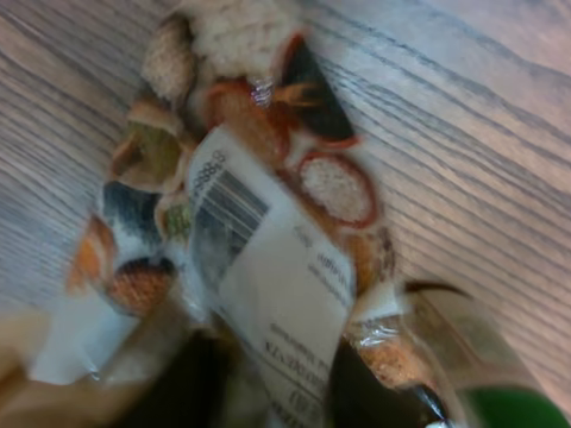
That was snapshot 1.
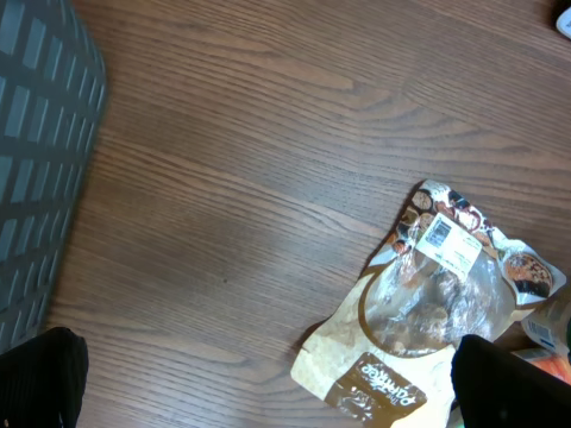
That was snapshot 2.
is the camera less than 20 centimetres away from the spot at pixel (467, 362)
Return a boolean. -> true
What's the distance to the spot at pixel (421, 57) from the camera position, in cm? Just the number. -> 37
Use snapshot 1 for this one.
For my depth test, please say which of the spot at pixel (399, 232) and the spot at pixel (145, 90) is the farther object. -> spot at pixel (399, 232)
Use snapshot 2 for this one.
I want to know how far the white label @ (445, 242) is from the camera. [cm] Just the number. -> 35
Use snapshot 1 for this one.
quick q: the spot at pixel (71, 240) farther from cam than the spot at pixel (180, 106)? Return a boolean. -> true
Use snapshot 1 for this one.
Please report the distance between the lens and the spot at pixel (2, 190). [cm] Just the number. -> 16
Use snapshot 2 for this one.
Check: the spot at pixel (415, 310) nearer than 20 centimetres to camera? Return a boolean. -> false
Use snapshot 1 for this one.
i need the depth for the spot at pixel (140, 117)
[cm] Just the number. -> 15
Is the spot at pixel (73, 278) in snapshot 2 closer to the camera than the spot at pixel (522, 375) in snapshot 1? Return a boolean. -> false
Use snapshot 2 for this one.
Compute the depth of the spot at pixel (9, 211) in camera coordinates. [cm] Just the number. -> 22
